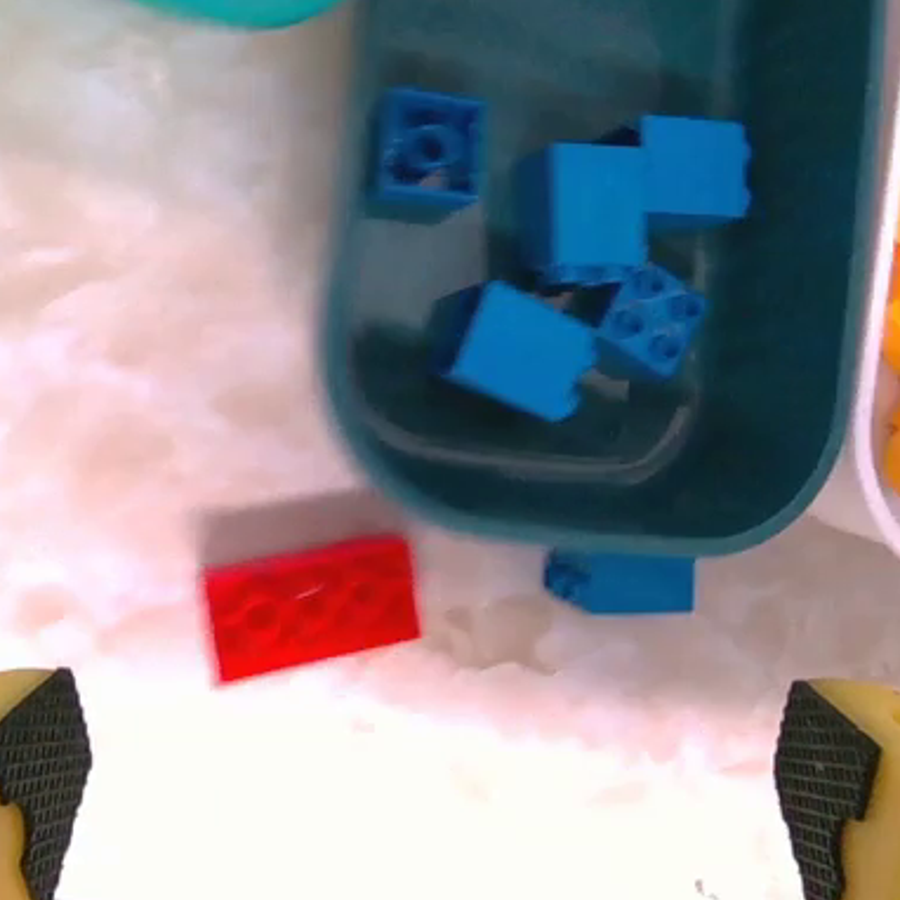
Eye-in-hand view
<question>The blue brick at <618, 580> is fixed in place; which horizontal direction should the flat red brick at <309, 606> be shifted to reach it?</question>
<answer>Right.</answer>
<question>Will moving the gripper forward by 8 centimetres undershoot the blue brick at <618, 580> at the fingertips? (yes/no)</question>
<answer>Yes.</answer>
